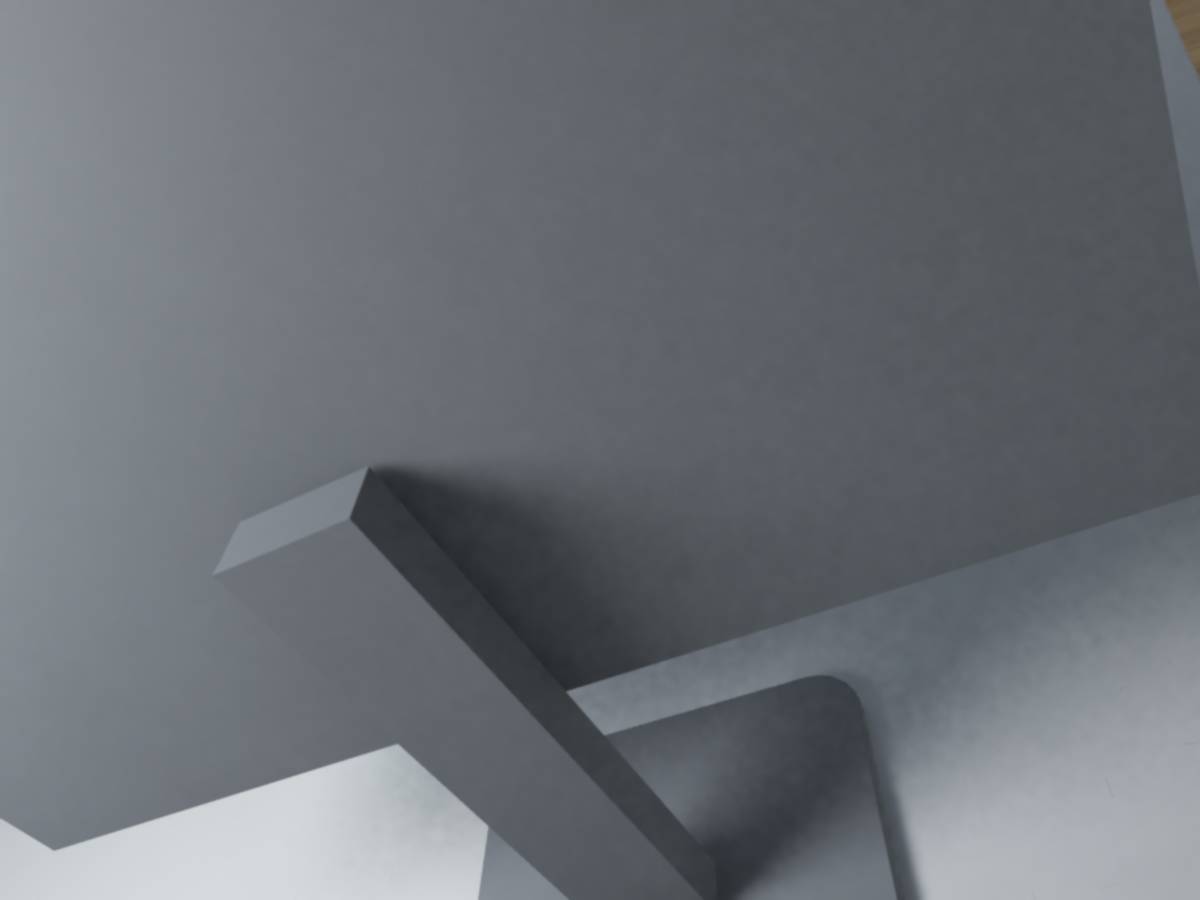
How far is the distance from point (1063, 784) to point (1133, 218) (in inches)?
10.45

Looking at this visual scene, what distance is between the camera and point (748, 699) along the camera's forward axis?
19.71 inches

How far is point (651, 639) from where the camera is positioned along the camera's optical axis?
0.35m

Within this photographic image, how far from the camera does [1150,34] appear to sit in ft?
0.70

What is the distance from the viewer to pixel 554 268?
0.26 metres

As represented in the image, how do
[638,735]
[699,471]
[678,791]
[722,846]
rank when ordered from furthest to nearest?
[638,735] → [678,791] → [722,846] → [699,471]

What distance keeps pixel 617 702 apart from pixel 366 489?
0.31m

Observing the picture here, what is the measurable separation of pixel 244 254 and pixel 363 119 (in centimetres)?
5.4

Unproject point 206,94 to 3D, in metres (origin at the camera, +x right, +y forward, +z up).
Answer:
(-0.097, 0.230, 0.088)

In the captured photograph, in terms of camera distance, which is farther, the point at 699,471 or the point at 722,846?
the point at 722,846

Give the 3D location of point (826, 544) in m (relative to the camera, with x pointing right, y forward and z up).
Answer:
(0.076, 0.314, -0.032)

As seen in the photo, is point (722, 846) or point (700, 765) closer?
point (722, 846)

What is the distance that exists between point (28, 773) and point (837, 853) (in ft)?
1.20

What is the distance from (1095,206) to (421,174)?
0.17 m

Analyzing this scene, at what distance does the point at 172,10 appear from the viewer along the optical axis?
218 mm

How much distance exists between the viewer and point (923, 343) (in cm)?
26.5

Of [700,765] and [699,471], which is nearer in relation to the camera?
[699,471]

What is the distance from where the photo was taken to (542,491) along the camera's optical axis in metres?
0.30

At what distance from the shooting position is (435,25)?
0.22m

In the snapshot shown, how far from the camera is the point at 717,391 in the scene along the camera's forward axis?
27.8 cm

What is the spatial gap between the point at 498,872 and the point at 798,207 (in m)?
0.40

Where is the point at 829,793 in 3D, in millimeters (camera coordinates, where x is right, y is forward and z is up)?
(108, 438, -161)

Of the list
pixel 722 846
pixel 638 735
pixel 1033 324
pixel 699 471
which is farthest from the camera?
pixel 638 735
